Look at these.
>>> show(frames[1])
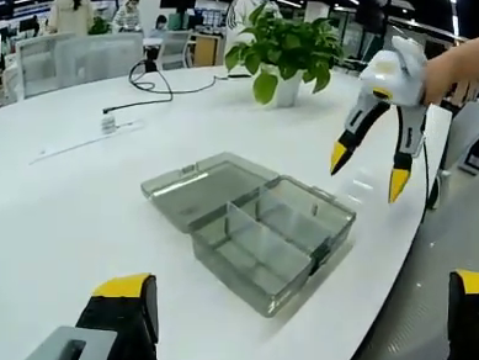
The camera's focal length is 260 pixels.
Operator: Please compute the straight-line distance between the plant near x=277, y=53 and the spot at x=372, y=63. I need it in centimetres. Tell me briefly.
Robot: Approximately 47.2 cm.
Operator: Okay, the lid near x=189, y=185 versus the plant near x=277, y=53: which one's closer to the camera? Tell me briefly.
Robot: The lid is closer.
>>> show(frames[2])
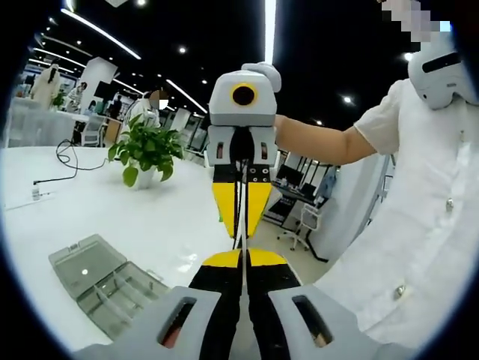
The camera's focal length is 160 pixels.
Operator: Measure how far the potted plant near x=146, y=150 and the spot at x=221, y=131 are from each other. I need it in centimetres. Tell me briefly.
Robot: About 53.3 cm apart.
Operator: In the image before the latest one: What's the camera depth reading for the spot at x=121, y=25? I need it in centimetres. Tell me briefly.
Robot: Close to 314.4 cm.
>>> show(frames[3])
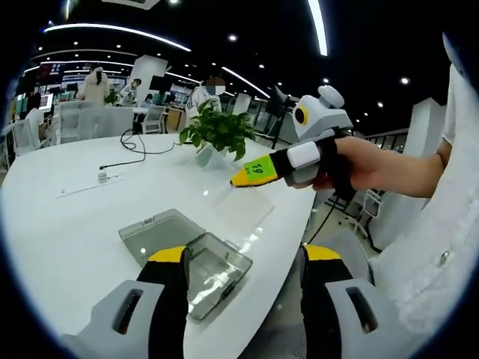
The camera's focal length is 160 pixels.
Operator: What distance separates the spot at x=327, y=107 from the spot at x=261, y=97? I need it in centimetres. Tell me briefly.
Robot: They're about 624.1 cm apart.
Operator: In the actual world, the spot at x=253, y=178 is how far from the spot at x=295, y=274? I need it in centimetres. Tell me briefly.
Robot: Roughly 28.8 cm.
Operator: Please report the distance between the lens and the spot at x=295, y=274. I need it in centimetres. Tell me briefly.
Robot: Its depth is about 30.7 cm.
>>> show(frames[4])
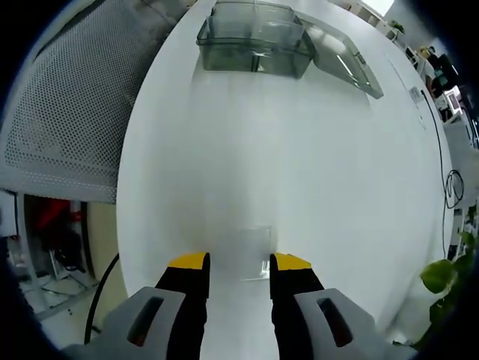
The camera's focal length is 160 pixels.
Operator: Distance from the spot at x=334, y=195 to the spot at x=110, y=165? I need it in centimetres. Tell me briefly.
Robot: Best guess: 22.7 cm.
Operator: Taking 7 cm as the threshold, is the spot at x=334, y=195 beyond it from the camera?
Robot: yes
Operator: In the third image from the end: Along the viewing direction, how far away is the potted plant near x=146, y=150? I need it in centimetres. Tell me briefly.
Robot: The camera is 55.5 cm from the potted plant near x=146, y=150.
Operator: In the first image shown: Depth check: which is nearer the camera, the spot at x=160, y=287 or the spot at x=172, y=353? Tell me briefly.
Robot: Pretty sure it's the spot at x=172, y=353.
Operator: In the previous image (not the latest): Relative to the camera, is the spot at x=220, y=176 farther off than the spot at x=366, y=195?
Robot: no
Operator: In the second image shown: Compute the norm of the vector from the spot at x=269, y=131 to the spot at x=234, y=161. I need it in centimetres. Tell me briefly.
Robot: Estimated: 5.8 cm.
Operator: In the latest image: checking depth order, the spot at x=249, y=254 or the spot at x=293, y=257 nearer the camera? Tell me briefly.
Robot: The spot at x=293, y=257 is the nearer one.
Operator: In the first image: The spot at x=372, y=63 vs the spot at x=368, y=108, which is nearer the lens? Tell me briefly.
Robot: The spot at x=372, y=63 is closest.
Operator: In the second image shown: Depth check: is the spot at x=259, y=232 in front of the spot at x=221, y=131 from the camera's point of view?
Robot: no
